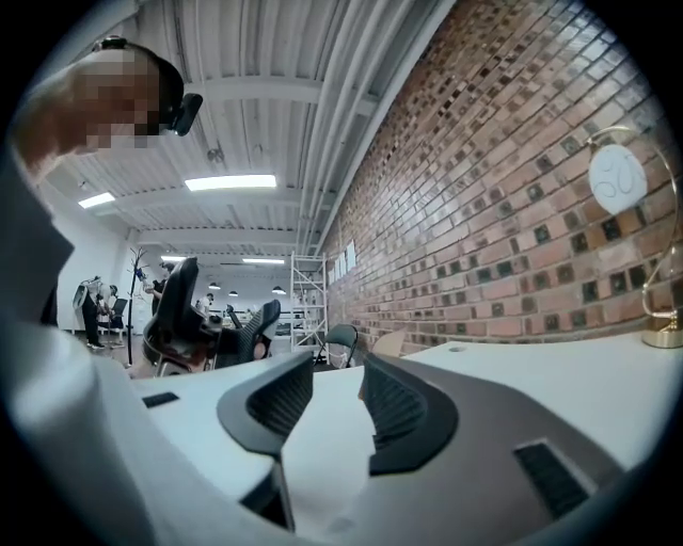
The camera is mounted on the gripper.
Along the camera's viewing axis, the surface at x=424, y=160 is 0.69 metres out.
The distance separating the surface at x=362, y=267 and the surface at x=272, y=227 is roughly 3.19 metres.
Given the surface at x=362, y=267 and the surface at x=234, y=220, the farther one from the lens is the surface at x=234, y=220.
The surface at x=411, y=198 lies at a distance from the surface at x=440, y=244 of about 0.34 metres.
